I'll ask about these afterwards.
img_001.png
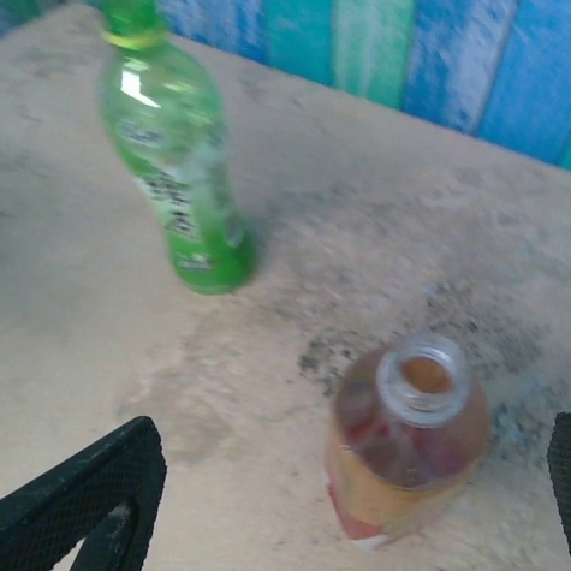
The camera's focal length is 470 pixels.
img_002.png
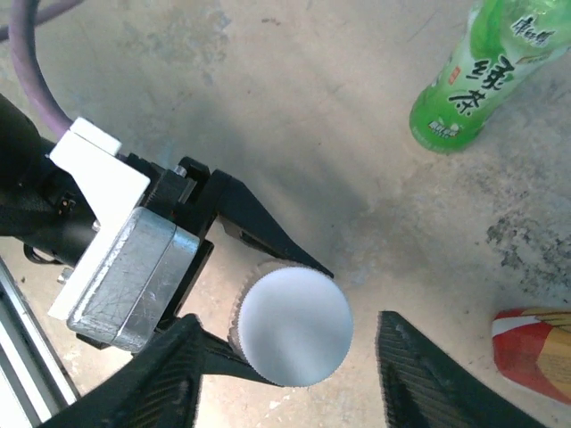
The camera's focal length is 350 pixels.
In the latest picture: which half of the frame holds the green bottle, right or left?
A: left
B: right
B

